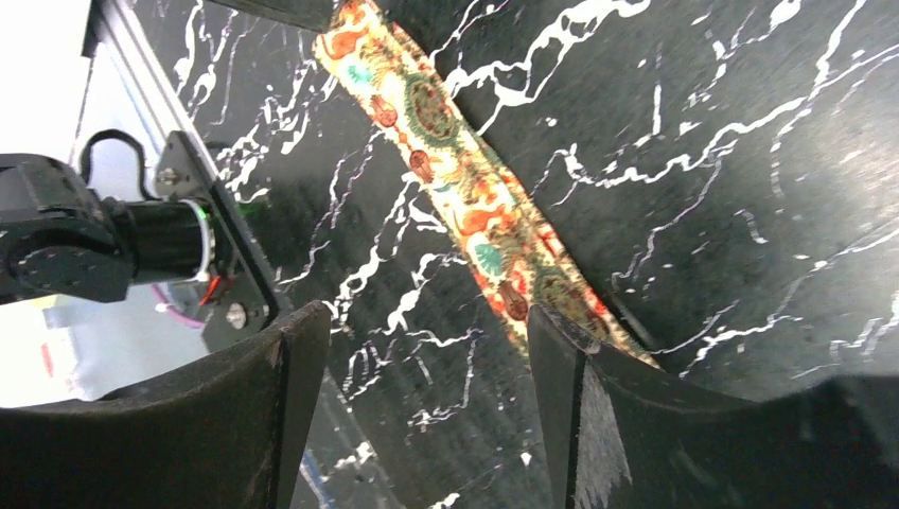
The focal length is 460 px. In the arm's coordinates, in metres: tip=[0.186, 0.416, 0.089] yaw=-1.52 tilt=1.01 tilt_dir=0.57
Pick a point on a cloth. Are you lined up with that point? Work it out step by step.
Cloth: at (526, 273)
Going straight down, the gripper lands at: (516, 294)
Gap right in the image ≈ 0.005 m
Gap up in the image ≈ 0.010 m
Image right, in the arm's axes = (cos(yaw), sin(yaw)) = (cos(-1.52), sin(-1.52)) = (0.051, -0.999)
Image up, in the arm's axes = (-sin(yaw), cos(yaw)) = (0.999, 0.051)
Move = gap right × image right + gap up × image up = 0.005 × (0.051, -0.999) + 0.010 × (0.999, 0.051) = (0.010, -0.004) m
Goal = tip + move = (0.186, 0.416) + (0.010, -0.004) = (0.196, 0.412) m
Length of the move = √(0.010² + (-0.004)²) = 0.011 m
Lined up (within 0.02 m)? 0.011 < 0.02, so yes
